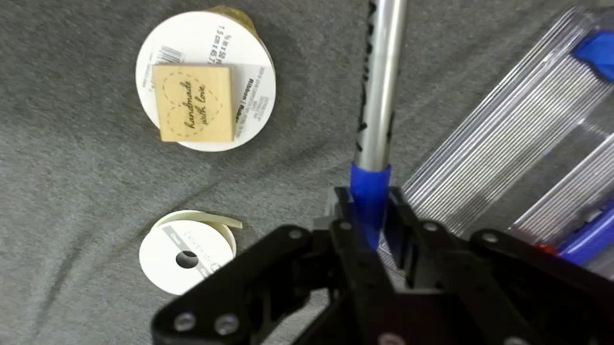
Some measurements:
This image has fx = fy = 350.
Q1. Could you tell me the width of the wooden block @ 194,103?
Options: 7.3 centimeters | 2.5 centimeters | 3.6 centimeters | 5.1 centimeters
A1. 5.1 centimeters

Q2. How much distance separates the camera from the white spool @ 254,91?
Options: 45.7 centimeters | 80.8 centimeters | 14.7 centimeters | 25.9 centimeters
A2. 25.9 centimeters

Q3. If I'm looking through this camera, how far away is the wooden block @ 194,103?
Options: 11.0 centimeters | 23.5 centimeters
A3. 23.5 centimeters

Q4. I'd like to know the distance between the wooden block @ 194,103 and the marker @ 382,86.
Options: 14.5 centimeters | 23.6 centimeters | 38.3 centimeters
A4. 14.5 centimeters

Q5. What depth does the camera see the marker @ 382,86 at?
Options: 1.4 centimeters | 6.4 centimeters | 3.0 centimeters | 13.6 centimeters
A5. 13.6 centimeters

